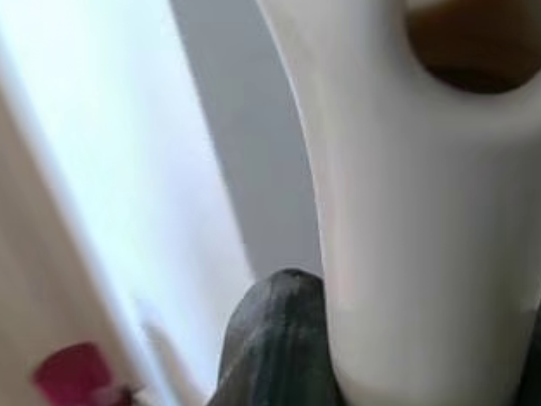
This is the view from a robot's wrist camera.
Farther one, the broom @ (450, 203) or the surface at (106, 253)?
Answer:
The surface at (106, 253) is the farther one.
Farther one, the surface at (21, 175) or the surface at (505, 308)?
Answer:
The surface at (21, 175) is the farther one.
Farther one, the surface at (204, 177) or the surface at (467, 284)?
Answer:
The surface at (204, 177) is the farther one.
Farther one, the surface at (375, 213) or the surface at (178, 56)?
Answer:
The surface at (178, 56) is the farther one.
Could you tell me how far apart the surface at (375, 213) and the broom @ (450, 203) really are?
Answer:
I get 0.6 cm.
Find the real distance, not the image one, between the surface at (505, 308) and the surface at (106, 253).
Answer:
It's about 91.0 cm.
